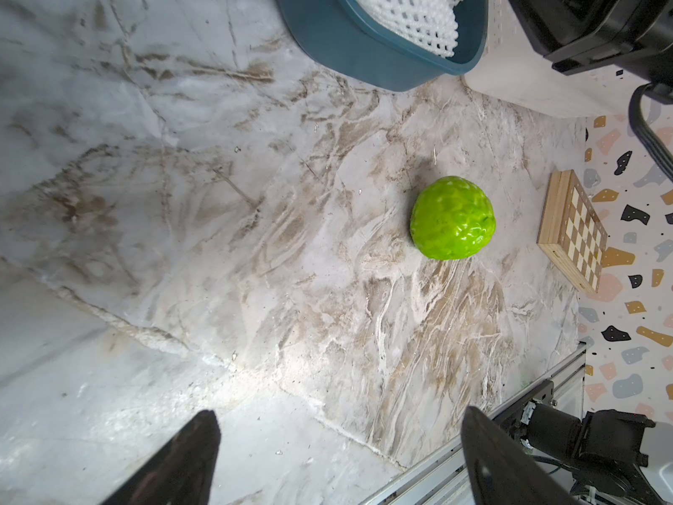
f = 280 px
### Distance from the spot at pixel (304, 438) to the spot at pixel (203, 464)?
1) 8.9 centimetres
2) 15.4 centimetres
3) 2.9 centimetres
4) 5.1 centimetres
2)

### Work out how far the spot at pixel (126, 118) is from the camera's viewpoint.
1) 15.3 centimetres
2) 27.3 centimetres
1)

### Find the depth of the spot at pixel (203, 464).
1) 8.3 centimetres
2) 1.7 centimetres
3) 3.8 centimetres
1)

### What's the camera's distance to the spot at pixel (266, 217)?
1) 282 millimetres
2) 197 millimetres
2)

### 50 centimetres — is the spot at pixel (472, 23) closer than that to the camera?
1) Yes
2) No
1)

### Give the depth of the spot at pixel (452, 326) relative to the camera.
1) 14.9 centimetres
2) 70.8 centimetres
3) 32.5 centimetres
3)

